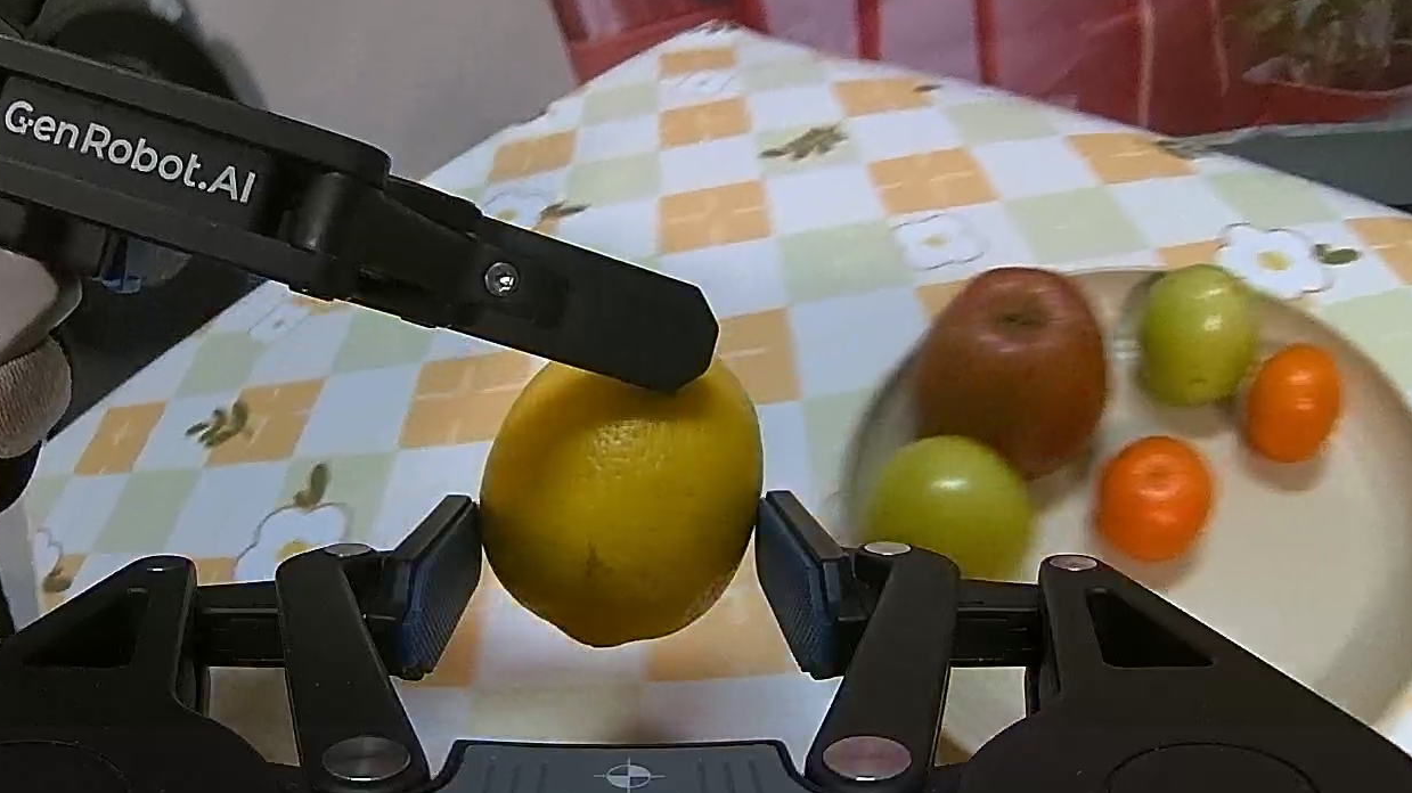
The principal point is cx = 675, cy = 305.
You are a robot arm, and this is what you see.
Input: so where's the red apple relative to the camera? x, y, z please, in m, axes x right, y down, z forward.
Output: 0.108, 0.018, 0.218
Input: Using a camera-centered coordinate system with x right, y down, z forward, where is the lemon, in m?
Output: -0.001, 0.028, 0.124
